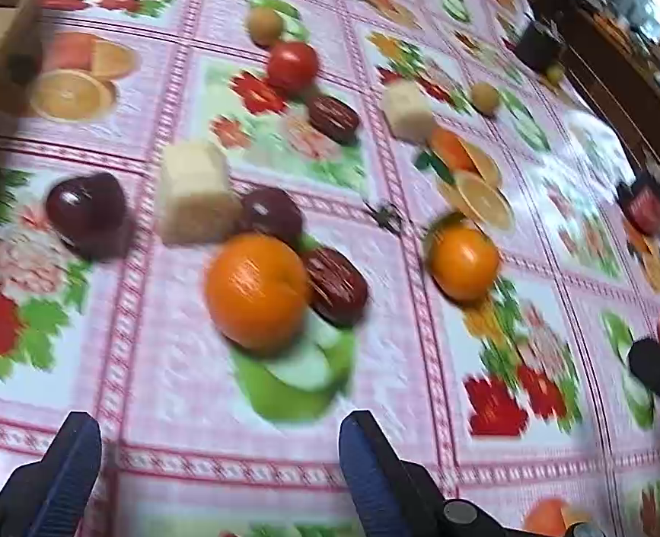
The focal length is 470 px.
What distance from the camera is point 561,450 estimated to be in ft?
0.656

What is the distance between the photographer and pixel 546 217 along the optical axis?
0.319 meters

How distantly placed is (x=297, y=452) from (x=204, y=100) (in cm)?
18.0

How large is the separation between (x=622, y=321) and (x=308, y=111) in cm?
26.2

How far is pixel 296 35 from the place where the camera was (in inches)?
12.37

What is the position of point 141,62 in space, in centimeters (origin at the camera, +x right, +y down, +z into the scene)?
(-9.9, -11.8, 22.9)

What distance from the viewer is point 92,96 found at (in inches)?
7.84

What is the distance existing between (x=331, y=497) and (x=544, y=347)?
0.153 metres

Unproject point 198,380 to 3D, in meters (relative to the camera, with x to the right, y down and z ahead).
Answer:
(-0.042, 0.037, 0.146)

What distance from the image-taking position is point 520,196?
31.5 centimetres

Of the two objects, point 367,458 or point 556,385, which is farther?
point 556,385

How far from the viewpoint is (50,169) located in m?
0.166

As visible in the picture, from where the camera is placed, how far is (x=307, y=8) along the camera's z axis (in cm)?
34.9

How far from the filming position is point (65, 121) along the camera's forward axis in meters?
0.183

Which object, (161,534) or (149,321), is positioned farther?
(149,321)

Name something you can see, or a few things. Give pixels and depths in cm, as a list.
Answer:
- large orange (258, 290): 14.2 cm
- leafed orange (463, 260): 20.6 cm
- pale chunk (197, 191): 15.6 cm
- brown date (336, 275): 17.6 cm

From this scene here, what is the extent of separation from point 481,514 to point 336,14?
39.0 cm

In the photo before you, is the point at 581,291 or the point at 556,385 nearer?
the point at 556,385
